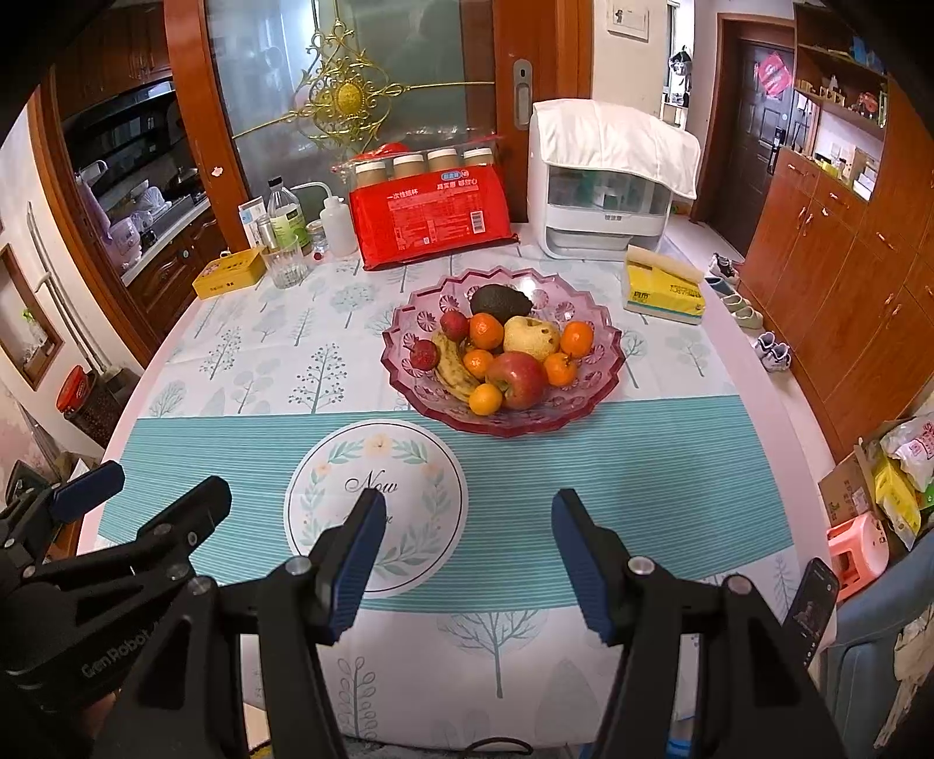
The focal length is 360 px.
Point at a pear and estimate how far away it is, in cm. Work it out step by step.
Pixel: (530, 336)
Edges: (504, 330), (558, 346)
Apparent size = sqrt((558 - 504)**2 + (346 - 330)**2) = 56 px
Physical size ~ 6.7 cm
Depth = focal length * physical size / apparent size = 360 * 6.7 / 56 = 43.1 cm
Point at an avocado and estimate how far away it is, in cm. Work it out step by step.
Pixel: (501, 301)
Edges: (474, 294), (529, 313)
Apparent size = sqrt((529 - 474)**2 + (313 - 294)**2) = 58 px
Physical size ~ 7.5 cm
Depth = focal length * physical size / apparent size = 360 * 7.5 / 58 = 46.6 cm
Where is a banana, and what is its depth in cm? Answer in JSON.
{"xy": [452, 372], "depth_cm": 39.5}
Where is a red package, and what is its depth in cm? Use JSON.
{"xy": [407, 219], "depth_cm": 56.1}
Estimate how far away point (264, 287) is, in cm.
63.0
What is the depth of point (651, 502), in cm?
33.2
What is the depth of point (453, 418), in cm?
33.0
